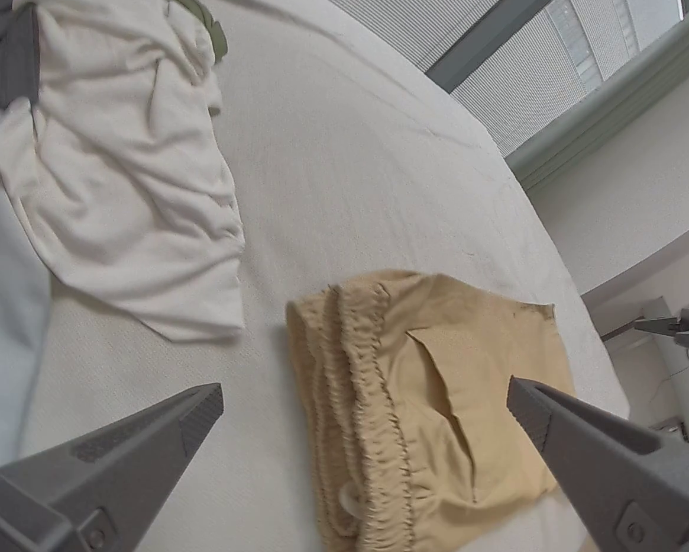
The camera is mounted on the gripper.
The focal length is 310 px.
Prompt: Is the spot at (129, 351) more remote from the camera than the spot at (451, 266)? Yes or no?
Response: no

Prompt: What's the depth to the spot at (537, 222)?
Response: around 977 millimetres

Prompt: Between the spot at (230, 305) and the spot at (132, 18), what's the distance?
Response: around 197 millimetres

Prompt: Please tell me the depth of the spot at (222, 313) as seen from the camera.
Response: around 157 millimetres

